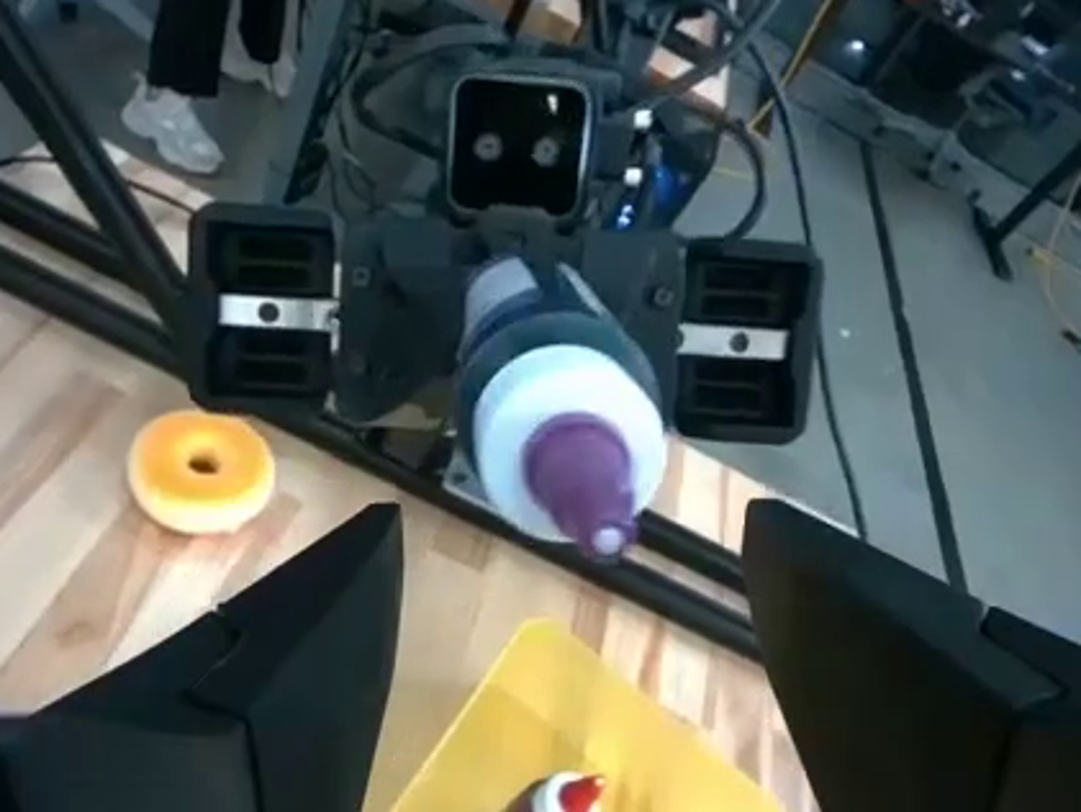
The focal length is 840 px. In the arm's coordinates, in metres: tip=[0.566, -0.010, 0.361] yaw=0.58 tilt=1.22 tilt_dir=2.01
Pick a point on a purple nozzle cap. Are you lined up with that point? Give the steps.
Purple nozzle cap: at (579, 461)
Spot straight below the gripper: (594, 547)
Error right in the image ≈ -0.006 m
Error up in the image ≈ 0.007 m
Image right, in the arm's axes = (cos(yaw), sin(yaw)) = (cos(0.58), sin(0.58)) = (0.836, 0.548)
Image up, in the arm's axes = (-sin(yaw), cos(yaw)) = (-0.548, 0.836)
Move = error right × image right + error up × image up = -0.006 × (0.836, 0.548) + 0.007 × (-0.548, 0.836) = (-0.009, 0.003) m
Goal = tip + move = (0.566, -0.010) + (-0.009, 0.003) = (0.557, -0.007) m
Distance to move = √((-0.009)² + 0.003²) = 0.009 m
Lined up (within 0.02 m)? 0.009 < 0.02, so yes
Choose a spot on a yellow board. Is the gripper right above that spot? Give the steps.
Yellow board: at (555, 718)
Spot straight below the gripper: (594, 547)
Error right in the image ≈ 0.161 m (as if seen from straight overhead; perspective puts the point's pixel left of the landing spot)
Error up in the image ≈ 0.182 m (as if seen from straight overhead; perspective puts the point's pixel below the landing spot)
Image right, in the arm's axes = (cos(yaw), sin(yaw)) = (cos(0.58), sin(0.58)) = (0.836, 0.548)
Image up, in the arm's axes = (-sin(yaw), cos(yaw)) = (-0.548, 0.836)
Move = error right × image right + error up × image up = 0.161 × (0.836, 0.548) + 0.182 × (-0.548, 0.836) = (0.035, 0.240) m
Goal = tip + move = (0.566, -0.010) + (0.035, 0.240) = (0.601, 0.230) m
Distance to move = √(0.035² + 0.240²) = 0.243 m
Lined up (within 0.02 m)? 0.243 ≥ 0.02, so no
